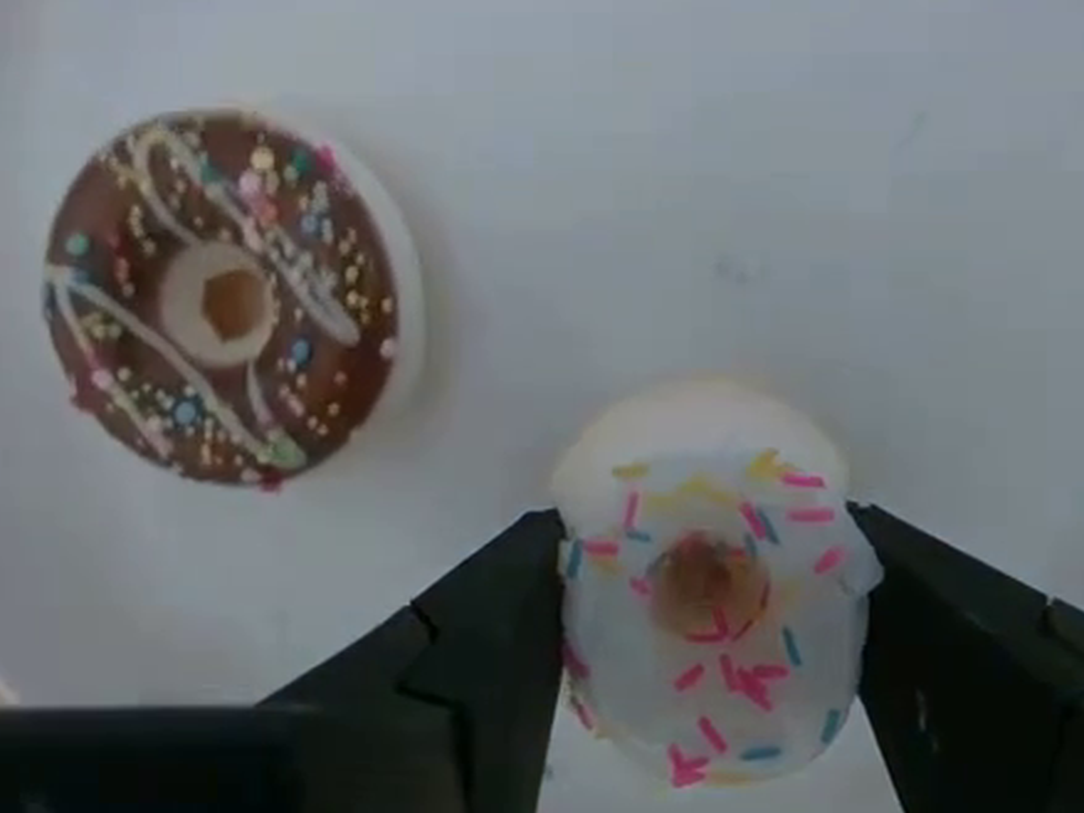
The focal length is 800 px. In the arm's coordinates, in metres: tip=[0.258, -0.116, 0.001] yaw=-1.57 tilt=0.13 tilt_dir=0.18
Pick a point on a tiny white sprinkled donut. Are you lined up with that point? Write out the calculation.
Tiny white sprinkled donut: pixel (704, 581)
Spot straight below the gripper: (692, 525)
Gap right in the picture ≈ 0.000 m
Gap up in the picture ≈ 0.001 m
Picture right, in the arm's axes = (cos(yaw), sin(yaw)) = (cos(-1.57), sin(-1.57)) = (0.001, -1.000)
Picture up, in the arm's axes = (-sin(yaw), cos(yaw)) = (1.000, 0.001)
Move = gap right × picture right + gap up × picture up = 0.000 × (0.001, -1.000) + 0.001 × (1.000, 0.001) = (0.001, 0.000) m
Goal = tip + move = (0.258, -0.116) + (0.001, 0.000) = (0.259, -0.116) m
Distance to move = √(0.001² + 0.000²) = 0.001 m
Lined up (within 0.02 m)? 0.001 < 0.02, so yes
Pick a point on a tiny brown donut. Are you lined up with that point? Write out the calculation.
Tiny brown donut: pixel (230, 295)
Spot straight below the gripper: (692, 525)
Gap right in the picture ≈ -0.058 m
Gap up in the picture ≈ 0.032 m
Picture right, in the arm's axes = (cos(yaw), sin(yaw)) = (cos(-1.57), sin(-1.57)) = (0.001, -1.000)
Picture up, in the arm's axes = (-sin(yaw), cos(yaw)) = (1.000, 0.001)
Move = gap right × picture right + gap up × picture up = -0.058 × (0.001, -1.000) + 0.032 × (1.000, 0.001) = (0.032, 0.058) m
Goal = tip + move = (0.258, -0.116) + (0.032, 0.058) = (0.290, -0.058) m
Distance to move = √(0.032² + 0.058²) = 0.066 m
Lined up (within 0.02 m)? 0.066 ≥ 0.02, so no
